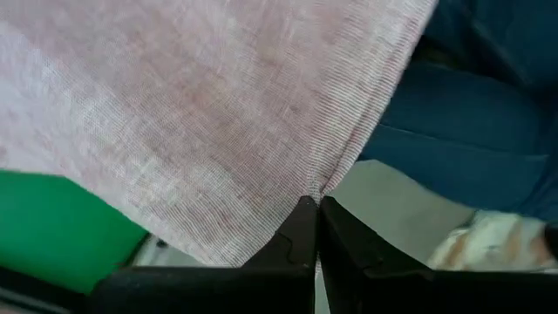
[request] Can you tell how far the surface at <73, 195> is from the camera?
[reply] The surface at <73, 195> sits 0.240m from the camera.
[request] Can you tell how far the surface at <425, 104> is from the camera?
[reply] The surface at <425, 104> sits 0.409m from the camera.
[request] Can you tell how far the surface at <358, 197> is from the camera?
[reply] The surface at <358, 197> sits 1.268m from the camera.
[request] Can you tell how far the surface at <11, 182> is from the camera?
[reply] The surface at <11, 182> sits 0.224m from the camera.
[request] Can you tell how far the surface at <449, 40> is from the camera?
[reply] The surface at <449, 40> sits 0.421m from the camera.
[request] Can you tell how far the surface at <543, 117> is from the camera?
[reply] The surface at <543, 117> sits 0.408m from the camera.
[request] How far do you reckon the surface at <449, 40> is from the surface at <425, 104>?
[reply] The segment joining the surface at <449, 40> and the surface at <425, 104> has a length of 0.108m.
